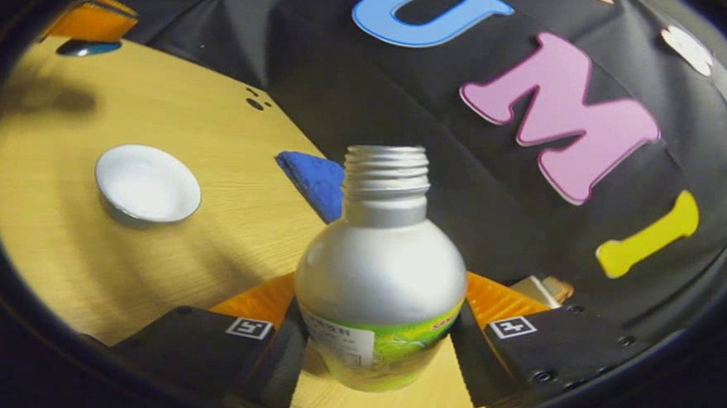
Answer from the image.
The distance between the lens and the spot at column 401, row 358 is 9.5 cm.
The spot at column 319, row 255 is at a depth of 9.7 cm.
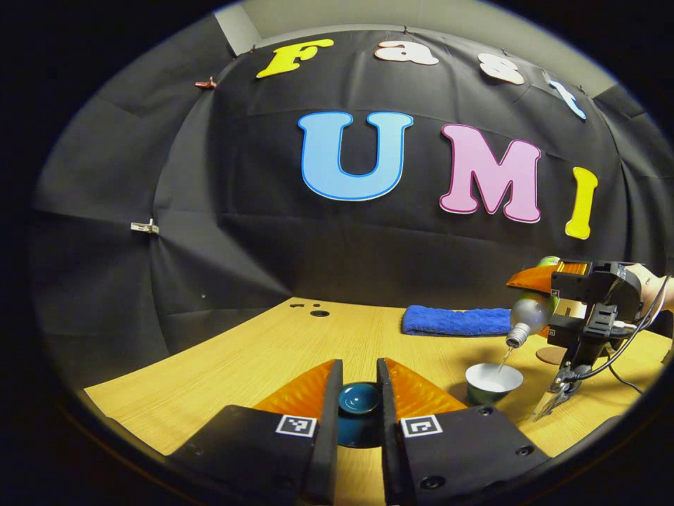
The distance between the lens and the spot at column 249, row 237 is 66.6 cm.
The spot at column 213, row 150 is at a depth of 58.2 cm.
